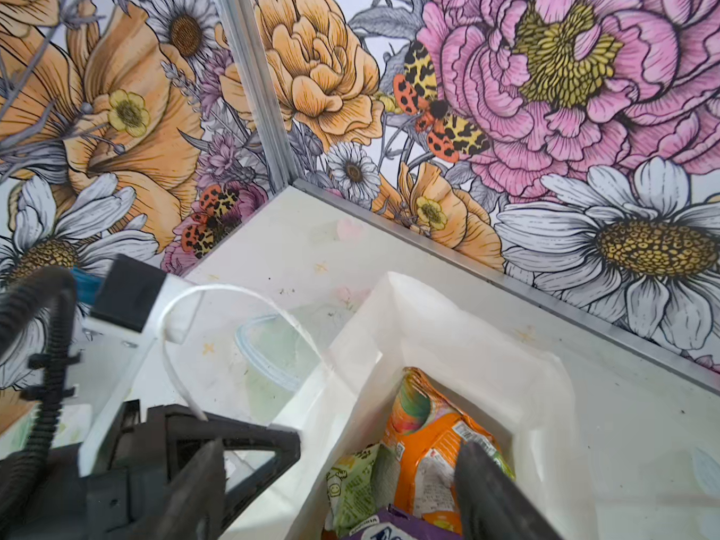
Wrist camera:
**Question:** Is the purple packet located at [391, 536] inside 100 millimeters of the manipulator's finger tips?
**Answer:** no

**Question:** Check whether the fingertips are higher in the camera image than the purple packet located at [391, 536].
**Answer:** Yes.

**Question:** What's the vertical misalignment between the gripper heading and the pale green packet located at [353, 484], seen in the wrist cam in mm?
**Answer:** You need 212 millimeters down.

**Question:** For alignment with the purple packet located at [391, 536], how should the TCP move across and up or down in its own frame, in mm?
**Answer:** The gripper should go 38 millimeters right and 184 millimeters down.

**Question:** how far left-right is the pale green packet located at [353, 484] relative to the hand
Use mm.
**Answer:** It comes to 14 millimeters right.

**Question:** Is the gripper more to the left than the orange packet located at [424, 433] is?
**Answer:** yes

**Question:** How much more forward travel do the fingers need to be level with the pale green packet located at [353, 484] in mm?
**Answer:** That'd be 130 millimeters.

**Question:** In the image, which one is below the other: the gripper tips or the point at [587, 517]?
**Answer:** In the image, the point at [587, 517] is below the gripper tips.

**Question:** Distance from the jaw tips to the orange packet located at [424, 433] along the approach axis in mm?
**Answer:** I'd say 150 millimeters.

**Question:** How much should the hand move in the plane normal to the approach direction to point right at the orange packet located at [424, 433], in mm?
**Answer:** Aligning the claw with the orange packet located at [424, 433] in the end effector's frame takes 77 millimeters right and 179 millimeters down.

